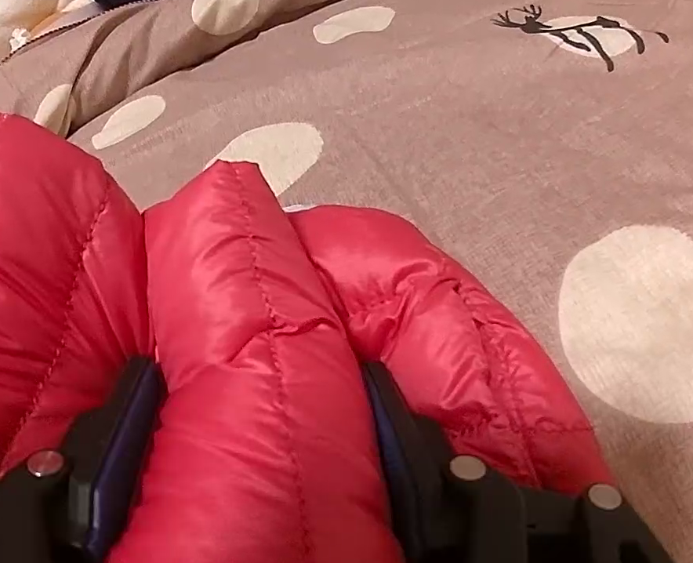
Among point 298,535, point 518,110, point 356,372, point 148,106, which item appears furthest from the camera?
point 148,106

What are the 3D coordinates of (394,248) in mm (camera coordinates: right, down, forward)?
(12, -8, 118)

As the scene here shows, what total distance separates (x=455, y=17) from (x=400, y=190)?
0.157 meters

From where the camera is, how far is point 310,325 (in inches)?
3.71

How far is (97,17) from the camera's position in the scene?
12.23 inches

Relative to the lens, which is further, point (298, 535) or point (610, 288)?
point (610, 288)

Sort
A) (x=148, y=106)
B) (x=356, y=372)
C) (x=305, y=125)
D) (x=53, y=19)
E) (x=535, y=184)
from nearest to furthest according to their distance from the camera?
1. (x=356, y=372)
2. (x=535, y=184)
3. (x=305, y=125)
4. (x=148, y=106)
5. (x=53, y=19)

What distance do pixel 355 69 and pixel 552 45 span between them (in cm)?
10.4

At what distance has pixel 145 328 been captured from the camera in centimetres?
10.3

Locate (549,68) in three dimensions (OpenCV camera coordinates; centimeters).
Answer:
(9.2, -9.0, 18.2)

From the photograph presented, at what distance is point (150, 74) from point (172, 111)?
70 mm

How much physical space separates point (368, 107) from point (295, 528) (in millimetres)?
183

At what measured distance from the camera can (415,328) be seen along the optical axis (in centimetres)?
10.7

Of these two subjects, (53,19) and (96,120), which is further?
(53,19)

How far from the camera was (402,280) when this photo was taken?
0.114 m

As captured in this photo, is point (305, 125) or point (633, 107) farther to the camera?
point (305, 125)

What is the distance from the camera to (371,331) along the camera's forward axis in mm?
112

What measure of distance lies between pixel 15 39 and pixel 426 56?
0.348m

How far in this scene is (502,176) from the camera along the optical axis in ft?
0.499

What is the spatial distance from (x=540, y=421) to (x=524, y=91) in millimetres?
141

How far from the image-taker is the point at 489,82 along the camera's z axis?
18.9 cm

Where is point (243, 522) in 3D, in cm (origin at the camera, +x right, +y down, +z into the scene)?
(-1.3, 3.4, 6.1)

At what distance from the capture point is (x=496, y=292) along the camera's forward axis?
124mm
